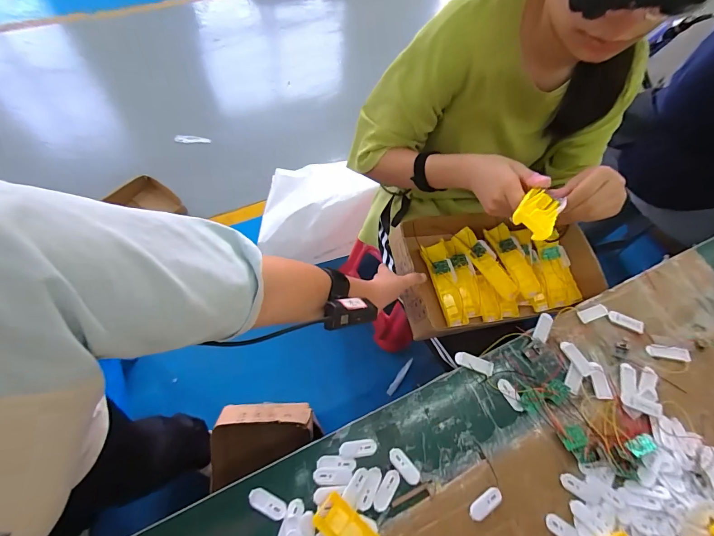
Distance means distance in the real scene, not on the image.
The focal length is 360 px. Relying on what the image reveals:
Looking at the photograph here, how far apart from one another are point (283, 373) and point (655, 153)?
1294mm

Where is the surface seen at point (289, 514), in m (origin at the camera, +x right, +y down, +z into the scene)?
(-0.083, 0.304, 0.438)

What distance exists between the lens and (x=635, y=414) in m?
0.520

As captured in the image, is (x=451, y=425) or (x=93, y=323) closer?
(x=93, y=323)

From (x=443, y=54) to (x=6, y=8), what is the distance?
2.441m

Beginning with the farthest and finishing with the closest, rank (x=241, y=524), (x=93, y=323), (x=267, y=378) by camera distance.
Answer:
1. (x=267, y=378)
2. (x=241, y=524)
3. (x=93, y=323)

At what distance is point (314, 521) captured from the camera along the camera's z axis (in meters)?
0.432

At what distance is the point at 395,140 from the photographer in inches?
23.91

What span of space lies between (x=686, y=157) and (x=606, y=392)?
2.490ft

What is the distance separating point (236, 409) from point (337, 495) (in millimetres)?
444

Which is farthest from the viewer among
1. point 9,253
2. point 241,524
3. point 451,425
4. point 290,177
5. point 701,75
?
point 290,177

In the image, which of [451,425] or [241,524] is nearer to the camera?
[241,524]

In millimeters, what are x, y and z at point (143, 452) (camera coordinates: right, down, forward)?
(-414, 356, 688)

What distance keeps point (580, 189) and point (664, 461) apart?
1.284 ft

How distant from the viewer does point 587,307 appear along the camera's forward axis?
609 mm

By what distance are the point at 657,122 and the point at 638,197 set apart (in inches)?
7.95

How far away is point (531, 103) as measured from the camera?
57.1 cm

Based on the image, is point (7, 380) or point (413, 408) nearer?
point (7, 380)

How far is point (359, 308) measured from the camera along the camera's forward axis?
17.08 inches

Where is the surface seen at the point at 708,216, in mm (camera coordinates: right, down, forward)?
(942, -139, 953)

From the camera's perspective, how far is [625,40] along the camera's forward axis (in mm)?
409

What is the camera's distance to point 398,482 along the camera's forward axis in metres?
0.467

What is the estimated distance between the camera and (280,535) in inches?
16.88
